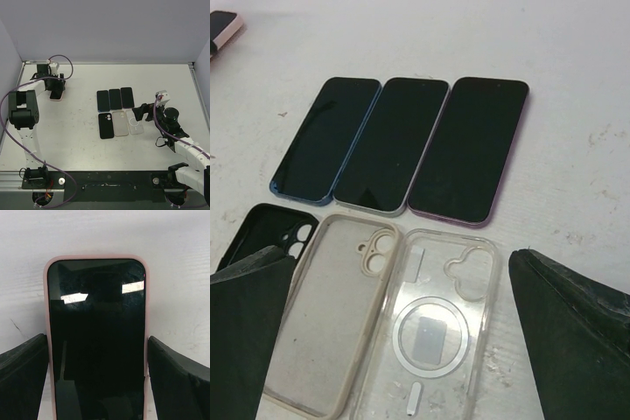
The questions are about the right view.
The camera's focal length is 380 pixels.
- The beige case at <335, 315> - right of the hand or not? (yes/no)
- No
